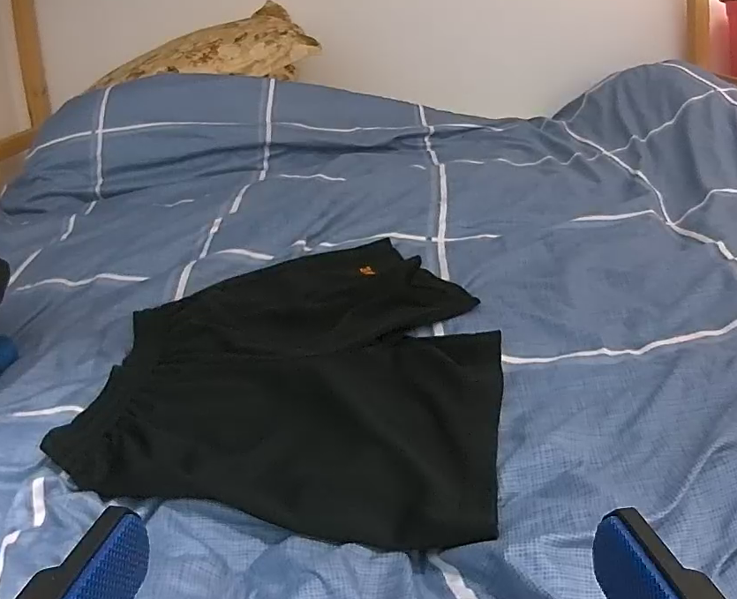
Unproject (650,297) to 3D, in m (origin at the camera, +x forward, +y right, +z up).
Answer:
(0.482, 0.276, 0.006)

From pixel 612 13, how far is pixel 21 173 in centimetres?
148.8

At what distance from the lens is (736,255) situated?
500 mm

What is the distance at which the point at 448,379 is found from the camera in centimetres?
38.9

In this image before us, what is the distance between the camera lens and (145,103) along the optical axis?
0.97 meters

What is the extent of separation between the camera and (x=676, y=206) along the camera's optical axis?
0.69 metres

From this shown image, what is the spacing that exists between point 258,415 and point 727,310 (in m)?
0.42

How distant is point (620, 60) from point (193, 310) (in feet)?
4.21

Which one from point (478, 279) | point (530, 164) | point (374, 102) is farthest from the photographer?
point (374, 102)

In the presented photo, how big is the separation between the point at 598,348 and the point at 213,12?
4.344 feet

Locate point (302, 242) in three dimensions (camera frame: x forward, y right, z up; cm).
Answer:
(67.9, -8.3, 7.2)

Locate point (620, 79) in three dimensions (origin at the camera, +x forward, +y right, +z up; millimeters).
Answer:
(1106, 583, 526)

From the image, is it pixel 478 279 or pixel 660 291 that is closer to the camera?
pixel 660 291

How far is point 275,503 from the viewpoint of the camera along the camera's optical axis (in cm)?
29.1

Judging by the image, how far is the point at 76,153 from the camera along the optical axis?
956mm

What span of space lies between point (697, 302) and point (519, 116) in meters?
1.01

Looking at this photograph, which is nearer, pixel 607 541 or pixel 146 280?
pixel 607 541

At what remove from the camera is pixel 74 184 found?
3.164ft

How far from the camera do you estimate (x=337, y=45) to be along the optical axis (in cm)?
129.9

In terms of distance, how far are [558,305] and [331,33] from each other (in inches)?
42.97

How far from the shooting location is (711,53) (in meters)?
1.16

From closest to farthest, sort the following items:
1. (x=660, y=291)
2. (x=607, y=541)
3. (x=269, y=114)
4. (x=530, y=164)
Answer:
1. (x=607, y=541)
2. (x=660, y=291)
3. (x=530, y=164)
4. (x=269, y=114)

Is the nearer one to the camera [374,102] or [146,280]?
[146,280]
